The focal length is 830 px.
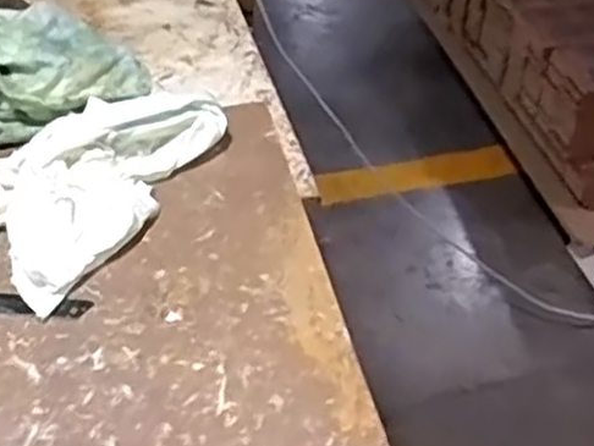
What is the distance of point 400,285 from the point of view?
5.810 feet

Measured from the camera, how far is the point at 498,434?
1.465m

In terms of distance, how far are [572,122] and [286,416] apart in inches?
54.85

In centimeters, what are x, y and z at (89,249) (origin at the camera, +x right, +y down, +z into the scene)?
(-14.6, 1.9, 58.2)

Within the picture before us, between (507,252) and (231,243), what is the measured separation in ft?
4.472

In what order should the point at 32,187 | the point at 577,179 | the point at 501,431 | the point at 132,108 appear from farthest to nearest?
the point at 577,179 → the point at 501,431 → the point at 132,108 → the point at 32,187

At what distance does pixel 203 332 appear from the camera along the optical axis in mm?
550

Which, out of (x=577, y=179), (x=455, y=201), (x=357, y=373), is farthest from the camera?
(x=455, y=201)

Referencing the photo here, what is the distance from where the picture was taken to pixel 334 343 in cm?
54.2

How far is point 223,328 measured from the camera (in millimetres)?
554

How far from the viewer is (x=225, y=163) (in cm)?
68.0

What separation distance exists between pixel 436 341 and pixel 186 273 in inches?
48.29

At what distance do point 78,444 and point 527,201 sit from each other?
5.057 feet

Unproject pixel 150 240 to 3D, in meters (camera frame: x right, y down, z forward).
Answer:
(-0.108, 0.013, 0.612)

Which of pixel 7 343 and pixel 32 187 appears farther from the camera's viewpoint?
pixel 32 187

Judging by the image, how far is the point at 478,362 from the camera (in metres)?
1.715

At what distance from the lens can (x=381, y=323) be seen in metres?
1.765

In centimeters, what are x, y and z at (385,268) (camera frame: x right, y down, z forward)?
(19.2, 9.8, 178.7)

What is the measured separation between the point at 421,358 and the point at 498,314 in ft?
0.615

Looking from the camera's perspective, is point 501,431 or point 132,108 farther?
point 501,431

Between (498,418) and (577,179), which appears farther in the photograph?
(577,179)

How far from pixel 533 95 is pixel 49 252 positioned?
150.7 cm

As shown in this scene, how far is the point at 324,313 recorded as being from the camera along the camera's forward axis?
559mm
